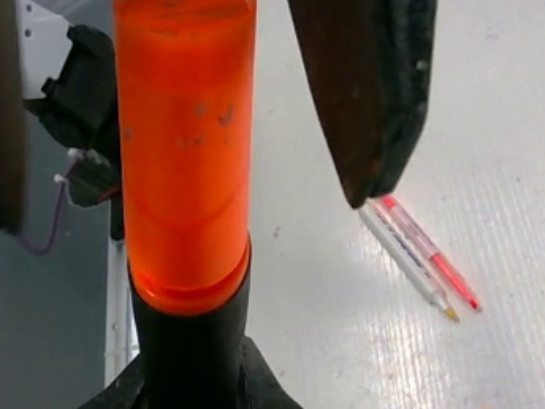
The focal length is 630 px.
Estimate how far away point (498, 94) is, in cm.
43.6
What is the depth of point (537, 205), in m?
0.397
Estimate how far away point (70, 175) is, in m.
0.662
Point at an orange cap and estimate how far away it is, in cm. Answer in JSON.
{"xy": [182, 24], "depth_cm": 6.2}
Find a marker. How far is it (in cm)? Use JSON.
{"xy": [376, 222], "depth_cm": 45.0}
